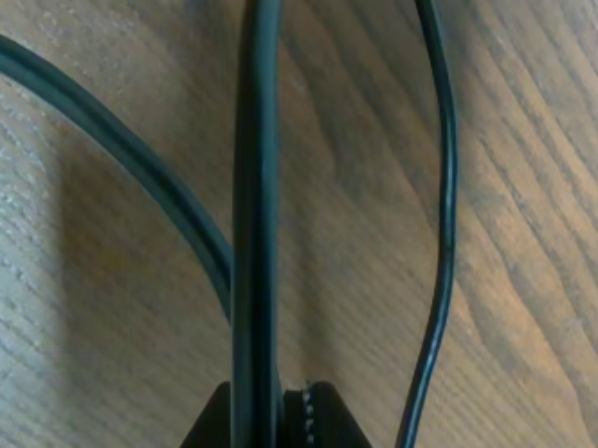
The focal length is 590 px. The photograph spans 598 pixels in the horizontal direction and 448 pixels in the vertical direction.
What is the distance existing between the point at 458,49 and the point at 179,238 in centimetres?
9.8

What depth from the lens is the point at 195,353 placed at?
0.153m

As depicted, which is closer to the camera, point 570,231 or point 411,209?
point 411,209

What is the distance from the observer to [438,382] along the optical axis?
0.188 m

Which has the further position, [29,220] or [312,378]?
[312,378]

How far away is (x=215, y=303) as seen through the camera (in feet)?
0.503

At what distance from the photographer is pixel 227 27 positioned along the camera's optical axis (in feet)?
0.472

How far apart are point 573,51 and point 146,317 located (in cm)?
15.7

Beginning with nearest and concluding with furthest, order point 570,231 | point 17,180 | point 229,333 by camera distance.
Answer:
point 17,180 < point 229,333 < point 570,231

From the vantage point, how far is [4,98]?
126mm

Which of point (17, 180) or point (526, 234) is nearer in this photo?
point (17, 180)

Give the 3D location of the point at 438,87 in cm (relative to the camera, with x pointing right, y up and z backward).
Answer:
(4.1, 4.0, -17.2)

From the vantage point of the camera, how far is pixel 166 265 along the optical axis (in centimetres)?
14.6

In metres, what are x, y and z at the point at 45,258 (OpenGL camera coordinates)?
(-0.059, -0.008, -0.134)

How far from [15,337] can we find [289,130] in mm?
84

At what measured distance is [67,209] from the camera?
5.30 inches

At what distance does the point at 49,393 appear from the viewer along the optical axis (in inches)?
5.47

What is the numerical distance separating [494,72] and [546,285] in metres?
0.074

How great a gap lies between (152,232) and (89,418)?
49 mm

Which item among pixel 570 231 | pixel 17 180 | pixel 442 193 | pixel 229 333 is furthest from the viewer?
pixel 570 231

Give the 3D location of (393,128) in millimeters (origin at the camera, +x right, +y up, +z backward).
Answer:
(27, 27, -168)

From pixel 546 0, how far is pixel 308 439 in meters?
0.165

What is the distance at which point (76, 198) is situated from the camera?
135mm
